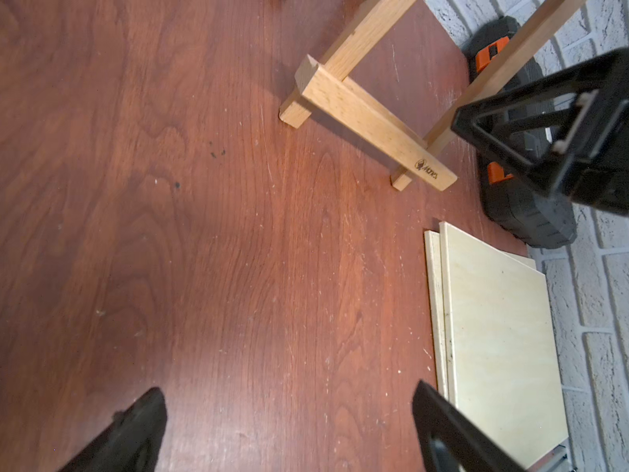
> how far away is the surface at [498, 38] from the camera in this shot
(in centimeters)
It's 54cm away.
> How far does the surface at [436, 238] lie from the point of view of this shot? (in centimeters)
Roughly 36cm from the viewpoint.
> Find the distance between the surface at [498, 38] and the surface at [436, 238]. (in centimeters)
I get 44cm.
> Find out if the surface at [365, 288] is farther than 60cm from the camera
no
